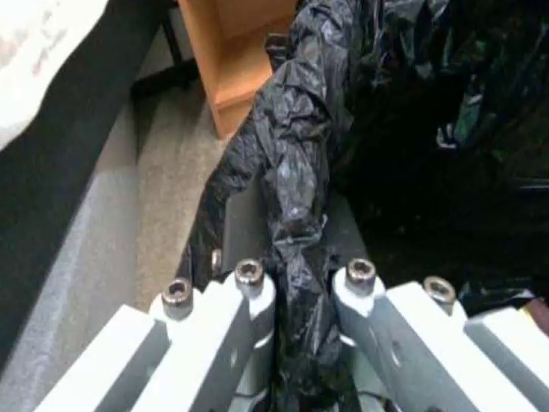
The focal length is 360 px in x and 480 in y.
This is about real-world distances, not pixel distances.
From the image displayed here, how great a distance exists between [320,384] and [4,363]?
318 millimetres

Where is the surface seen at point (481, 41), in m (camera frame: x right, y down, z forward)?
(0.100, -0.060, 0.180)

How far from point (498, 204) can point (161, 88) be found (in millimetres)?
1009

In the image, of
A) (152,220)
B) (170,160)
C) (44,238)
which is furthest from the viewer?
(170,160)

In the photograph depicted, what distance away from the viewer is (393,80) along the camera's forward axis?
0.557ft

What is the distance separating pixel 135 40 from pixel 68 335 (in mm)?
465

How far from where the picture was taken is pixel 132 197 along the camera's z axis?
0.686m

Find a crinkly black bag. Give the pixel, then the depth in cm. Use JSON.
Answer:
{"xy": [426, 69], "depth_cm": 17.5}

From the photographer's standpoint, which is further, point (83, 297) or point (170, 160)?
point (170, 160)

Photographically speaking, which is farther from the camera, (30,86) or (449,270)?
(30,86)

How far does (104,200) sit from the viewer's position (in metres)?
0.506

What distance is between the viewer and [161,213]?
2.314 ft

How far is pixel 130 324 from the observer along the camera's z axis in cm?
7.7

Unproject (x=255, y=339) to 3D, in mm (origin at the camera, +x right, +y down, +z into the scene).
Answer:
(-5, 25, 92)

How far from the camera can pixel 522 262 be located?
0.229 m

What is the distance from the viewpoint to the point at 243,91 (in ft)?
2.555

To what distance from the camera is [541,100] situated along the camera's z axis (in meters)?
0.189

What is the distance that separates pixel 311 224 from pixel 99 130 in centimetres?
48.3
